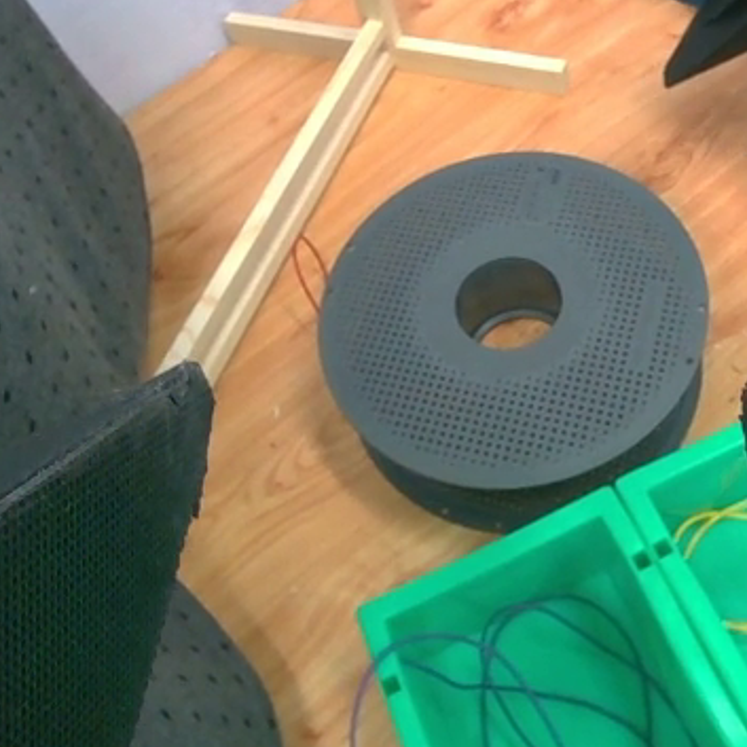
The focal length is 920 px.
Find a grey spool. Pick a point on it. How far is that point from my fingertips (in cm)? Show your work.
Where the fingertips would meet: pixel (471, 377), depth ≈ 14.9 cm
Grey spool: pixel (523, 233), depth ≈ 48.9 cm
Ahead = object depth − fingertip depth = 48.9 − 14.9 = 34.0 cm
Right of the fingertips ≈ 2.6 cm
Down from the fingertips ≈ -3.4 cm
Distance = √(ahead² + right² + down²) = √(34.0² + 2.6² + (-3.4)²) = 34.3 cm
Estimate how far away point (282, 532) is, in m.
0.485
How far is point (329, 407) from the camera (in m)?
0.524
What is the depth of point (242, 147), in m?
0.654
